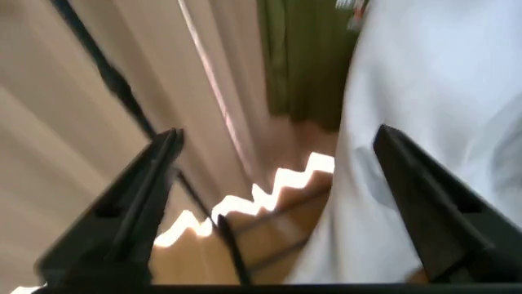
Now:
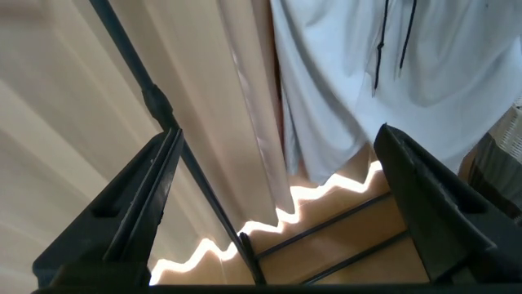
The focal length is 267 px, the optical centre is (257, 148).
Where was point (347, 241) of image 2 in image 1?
[316, 219]
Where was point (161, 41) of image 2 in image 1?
[127, 24]
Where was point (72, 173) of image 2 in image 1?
[52, 148]
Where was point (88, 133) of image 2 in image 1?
[64, 110]
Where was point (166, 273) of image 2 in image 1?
hidden
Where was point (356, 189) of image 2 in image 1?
[328, 172]
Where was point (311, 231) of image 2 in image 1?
[285, 211]
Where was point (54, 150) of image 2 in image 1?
[33, 125]
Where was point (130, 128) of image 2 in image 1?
[104, 106]
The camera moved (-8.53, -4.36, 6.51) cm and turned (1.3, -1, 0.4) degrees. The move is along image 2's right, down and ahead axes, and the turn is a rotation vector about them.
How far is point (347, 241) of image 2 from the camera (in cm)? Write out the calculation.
In image 1: (316, 219)
Lens distortion: small
Without the rotation = (316, 219) rotated by (-1.3, 1, -0.4) degrees = (322, 225)
Disparity in x = 322 - 347 = -25 px
Pixels from centre = 322 - 257 = 65 px
Depth = (focal length · move right - pixels from centre · move ahead) / disparity = (267 · (-8.53) - 65 · 6.51) / (-25) = (-2277.51 - 423.15) / (-25) = -2700.66 / (-25) = 108.0 cm
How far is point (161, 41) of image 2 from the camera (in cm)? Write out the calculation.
In image 1: (127, 24)
Lens distortion: small
Without the rotation = (127, 24) rotated by (-1.3, 1, -0.4) degrees = (133, 33)
Disparity in x = 133 - 161 = -28 px
Pixels from centre = 133 - 257 = -124 px
Depth = (focal length · move right - pixels from centre · move ahead) / disparity = (267 · (-8.53) - (-124) · 6.51) / (-28) = (-2277.51 - (-807.24)) / (-28) = -1470.27 / (-28) = 52.5 cm
